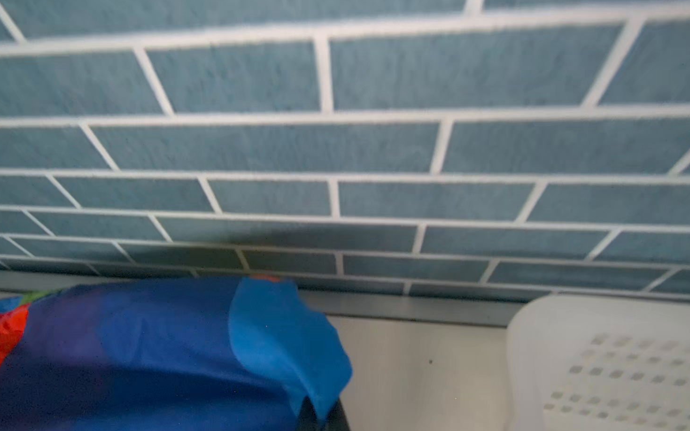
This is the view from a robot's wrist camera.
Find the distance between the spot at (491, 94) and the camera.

15.8 cm

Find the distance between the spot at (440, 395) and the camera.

25.0 cm

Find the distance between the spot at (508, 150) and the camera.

18.0 cm

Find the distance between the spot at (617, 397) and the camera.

22.4 cm

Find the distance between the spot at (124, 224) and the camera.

26.4 cm

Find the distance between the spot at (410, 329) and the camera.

28.2 cm

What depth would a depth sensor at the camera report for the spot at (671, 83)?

15.3 cm

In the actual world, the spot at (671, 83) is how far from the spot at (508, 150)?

6.3 cm

